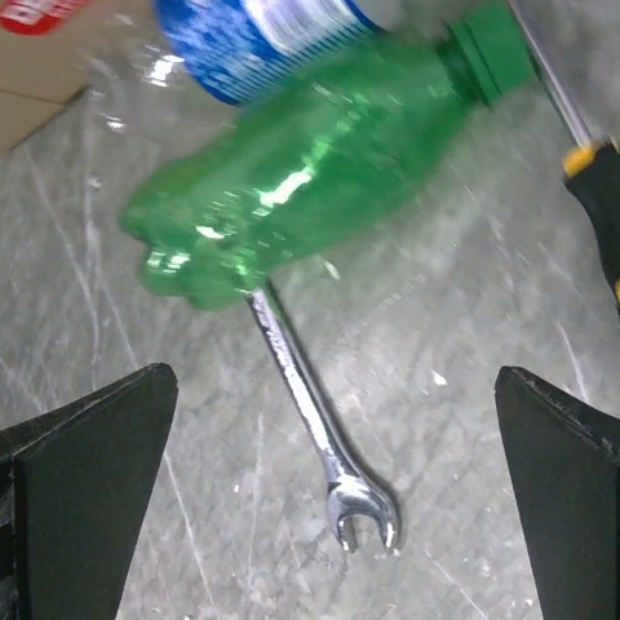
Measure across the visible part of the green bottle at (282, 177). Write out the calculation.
Real size ≈ 15.0 cm
Edge pixels: (147, 255), (523, 40)
Apparent size = √((523 − 147)² + (255 − 40)²) = 433 px
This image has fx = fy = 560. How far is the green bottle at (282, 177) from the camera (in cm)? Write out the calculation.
Depth = focal length × real size ÷ apparent size = 560 × 15.0 ÷ 433 = 19.4 cm
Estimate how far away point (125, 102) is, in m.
0.26
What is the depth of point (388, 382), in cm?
23.4
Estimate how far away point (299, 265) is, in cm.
25.7
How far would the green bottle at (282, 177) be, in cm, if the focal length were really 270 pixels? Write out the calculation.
Depth = focal length × real size ÷ apparent size = 270 × 15.0 ÷ 433 = 9.4 cm
